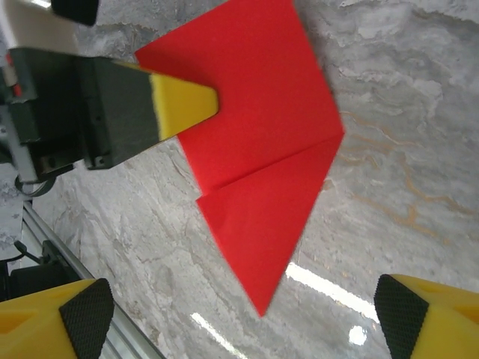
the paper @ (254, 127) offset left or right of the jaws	Right by 8 millimetres.
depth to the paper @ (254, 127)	176 millimetres.
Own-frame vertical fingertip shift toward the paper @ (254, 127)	Up.
